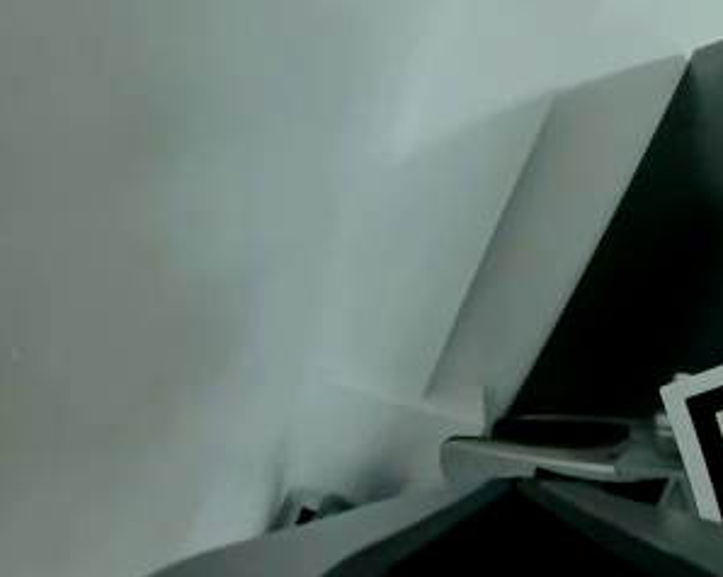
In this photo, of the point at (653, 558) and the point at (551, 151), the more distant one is the point at (551, 151).
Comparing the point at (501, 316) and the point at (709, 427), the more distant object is the point at (501, 316).
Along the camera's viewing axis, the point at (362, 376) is 538 mm out.
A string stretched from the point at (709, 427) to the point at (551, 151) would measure 465 mm.
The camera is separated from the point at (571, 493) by 81 mm.
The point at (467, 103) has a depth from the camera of 389 mm.
